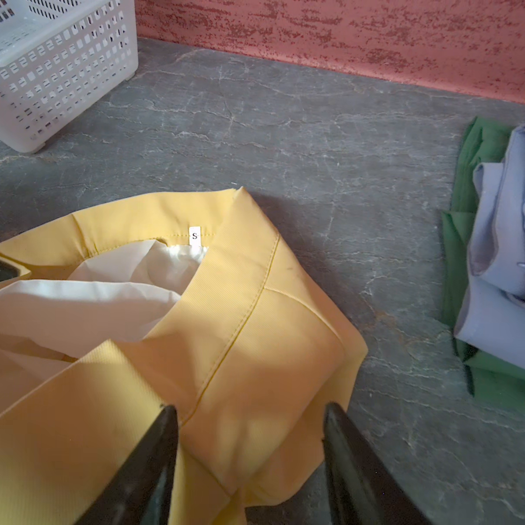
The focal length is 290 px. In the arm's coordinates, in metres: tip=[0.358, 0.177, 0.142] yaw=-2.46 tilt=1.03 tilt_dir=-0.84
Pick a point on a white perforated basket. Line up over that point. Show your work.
White perforated basket: at (19, 62)
Going straight down, the gripper lands at: (253, 431)
Gap right in the image ≈ -0.218 m
Gap up in the image ≈ 0.282 m
Image right, in the arm's axes = (cos(yaw), sin(yaw)) = (cos(-2.46), sin(-2.46)) = (-0.777, -0.630)
Image up, in the arm's axes = (-sin(yaw), cos(yaw)) = (0.630, -0.777)
Move = gap right × image right + gap up × image up = -0.218 × (-0.777, -0.630) + 0.282 × (0.630, -0.777) = (0.347, -0.082) m
Target = tip + move = (0.358, 0.177) + (0.347, -0.082) = (0.705, 0.095) m
Distance to move = √(0.347² + (-0.082)²) = 0.357 m
Already lined up (within 0.02 m)? 0.357 ≥ 0.02, so no
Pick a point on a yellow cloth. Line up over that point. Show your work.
Yellow cloth: at (255, 351)
Going straight down, the gripper lands at: (253, 431)
Gap right in the image ≈ 0.002 m
Gap up in the image ≈ 0.032 m
Image right, in the arm's axes = (cos(yaw), sin(yaw)) = (cos(-2.46), sin(-2.46)) = (-0.777, -0.630)
Image up, in the arm's axes = (-sin(yaw), cos(yaw)) = (0.630, -0.777)
Move = gap right × image right + gap up × image up = 0.002 × (-0.777, -0.630) + 0.032 × (0.630, -0.777) = (0.019, -0.026) m
Target = tip + move = (0.358, 0.177) + (0.019, -0.026) = (0.377, 0.151) m
Distance to move = √(0.019² + (-0.026)²) = 0.032 m
Already lined up (within 0.02 m)? 0.032 ≥ 0.02, so no
